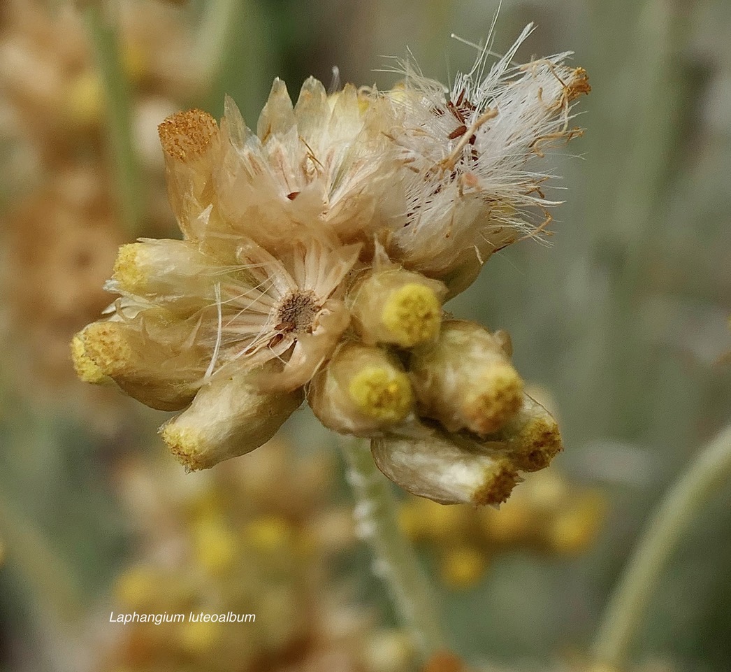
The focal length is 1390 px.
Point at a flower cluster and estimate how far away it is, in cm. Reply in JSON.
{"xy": [346, 275], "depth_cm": 3.6}
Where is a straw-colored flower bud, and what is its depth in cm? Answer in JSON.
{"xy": [445, 469], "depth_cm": 3.5}
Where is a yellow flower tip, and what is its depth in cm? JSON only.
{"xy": [381, 394], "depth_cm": 3.4}
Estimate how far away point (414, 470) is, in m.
0.035
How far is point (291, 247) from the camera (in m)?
0.037
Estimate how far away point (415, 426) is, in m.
0.035
